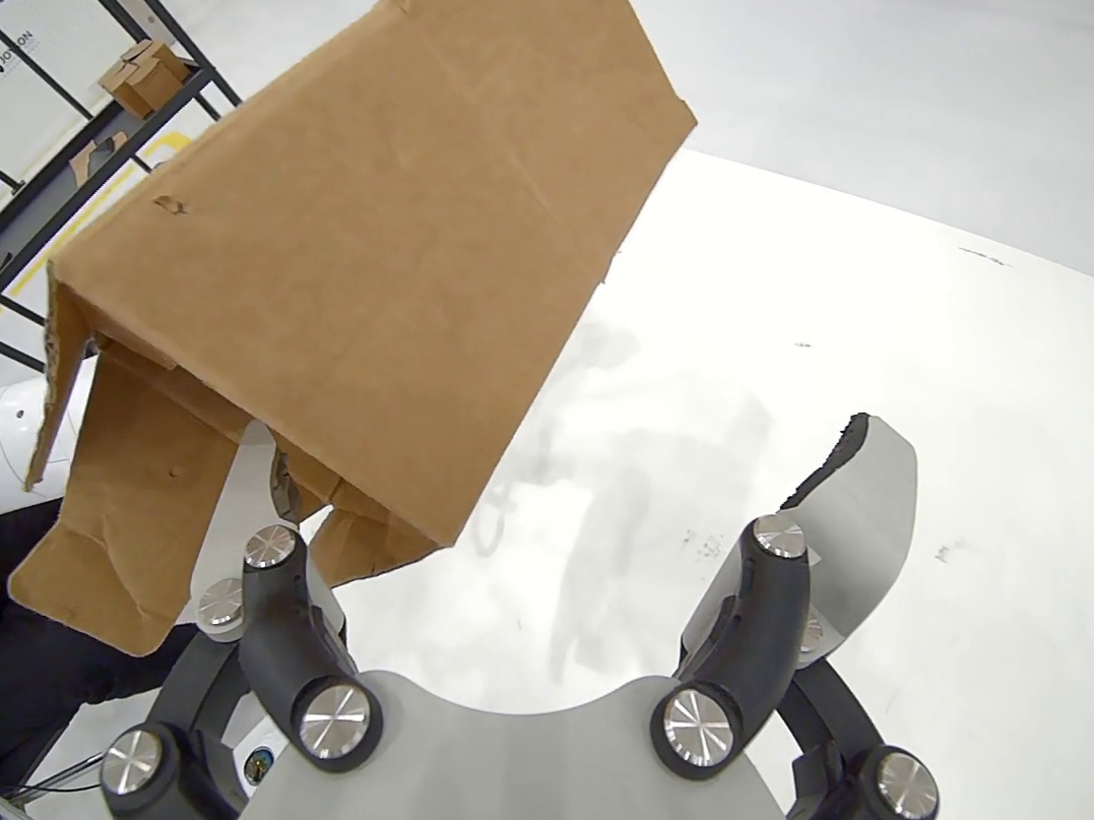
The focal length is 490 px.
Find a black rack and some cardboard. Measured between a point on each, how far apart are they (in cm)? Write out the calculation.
Black rack: pixel (44, 201), depth ≈ 112.2 cm
Cardboard: pixel (487, 212), depth ≈ 11.0 cm
Offset across the image ≈ 120.2 cm
Depth offset = 112.2 - 11.0 = 101.2 cm
Total distance = sqrt(offset across the image^2 + depth offset^2) = sqrt(120.2^2 + 101.2^2) = 157.1 cm
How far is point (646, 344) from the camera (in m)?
0.40
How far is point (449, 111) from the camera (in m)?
0.10
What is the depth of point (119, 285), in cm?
7.6
